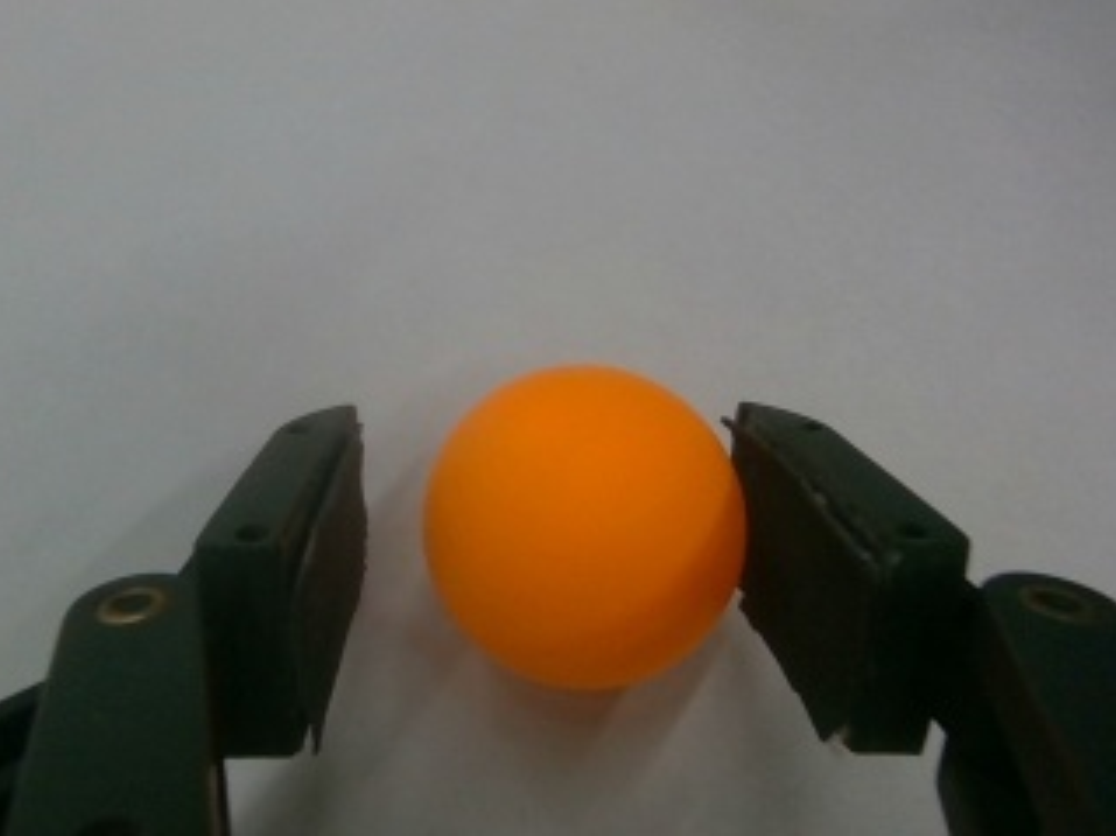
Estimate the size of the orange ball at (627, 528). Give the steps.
True span ≈ 3.6 cm
Opposite edges: (425, 528), (743, 528)
Apparent span = 743 − 425 = 318 px
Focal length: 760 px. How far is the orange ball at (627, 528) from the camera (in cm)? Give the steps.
Depth = focal length × true span ÷ apparent span = 760 × 3.6 ÷ 318 = 8.6 cm
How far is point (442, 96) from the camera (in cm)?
17.6
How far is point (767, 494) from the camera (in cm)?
8.5
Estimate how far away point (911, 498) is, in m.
0.073
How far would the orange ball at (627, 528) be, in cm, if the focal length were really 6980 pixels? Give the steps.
Depth = focal length × true span ÷ apparent span = 6980 × 3.6 ÷ 318 = 79.0 cm
